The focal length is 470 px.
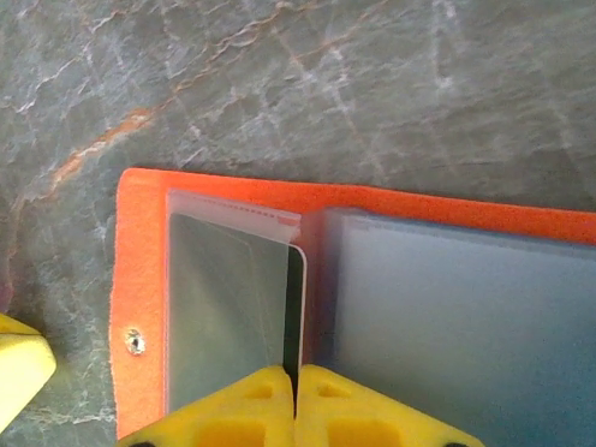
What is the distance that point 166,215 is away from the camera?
0.417ft

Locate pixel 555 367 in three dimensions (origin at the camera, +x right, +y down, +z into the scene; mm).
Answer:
(43, 24, 79)

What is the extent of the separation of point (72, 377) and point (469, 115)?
15.3 cm

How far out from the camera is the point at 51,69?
0.502ft

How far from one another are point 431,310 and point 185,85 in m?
0.084

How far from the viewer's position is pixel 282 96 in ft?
0.357

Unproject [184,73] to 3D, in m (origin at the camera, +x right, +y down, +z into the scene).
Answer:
(-0.030, -0.040, 0.124)

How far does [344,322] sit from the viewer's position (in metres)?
0.100

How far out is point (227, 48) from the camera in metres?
0.116

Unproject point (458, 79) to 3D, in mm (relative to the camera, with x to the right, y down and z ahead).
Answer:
(31, -27, 89)

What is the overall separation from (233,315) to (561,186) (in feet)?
0.244

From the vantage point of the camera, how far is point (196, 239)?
11.9 centimetres

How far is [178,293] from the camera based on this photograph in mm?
125

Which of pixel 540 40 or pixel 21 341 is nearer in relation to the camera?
pixel 540 40

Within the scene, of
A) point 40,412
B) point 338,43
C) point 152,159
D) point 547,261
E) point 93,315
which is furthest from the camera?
point 40,412

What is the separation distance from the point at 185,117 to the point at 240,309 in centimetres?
5.3

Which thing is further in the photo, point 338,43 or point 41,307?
point 41,307

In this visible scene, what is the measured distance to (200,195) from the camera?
0.119 meters

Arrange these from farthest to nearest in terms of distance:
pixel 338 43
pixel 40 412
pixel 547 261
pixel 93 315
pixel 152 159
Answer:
1. pixel 40 412
2. pixel 93 315
3. pixel 152 159
4. pixel 338 43
5. pixel 547 261

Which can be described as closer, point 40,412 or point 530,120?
point 530,120

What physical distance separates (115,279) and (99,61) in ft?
0.218

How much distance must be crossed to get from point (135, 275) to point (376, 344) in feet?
0.254

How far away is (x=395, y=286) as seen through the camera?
9.3 cm
